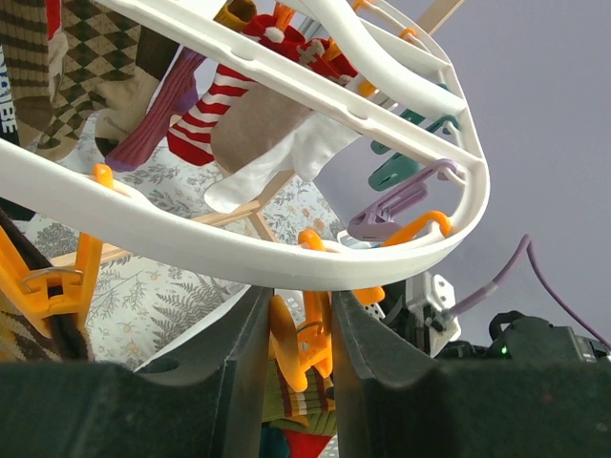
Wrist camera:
Given the dangling orange clip at (306,334) and the surface at (402,70), the farther one from the lens is the surface at (402,70).
Given the surface at (406,160) and the surface at (571,154), the farther one from the lens is the surface at (571,154).
Given the surface at (294,371) and the surface at (558,23), the farther one from the lens is the surface at (558,23).
Given the surface at (42,282) and the surface at (524,381), the farther one from the lens is the surface at (42,282).
As the crow flies, the dangling orange clip at (306,334) to the surface at (571,154) is 0.740 m.
The segment joining the surface at (42,282) and the surface at (558,23) has a length of 0.792 m.
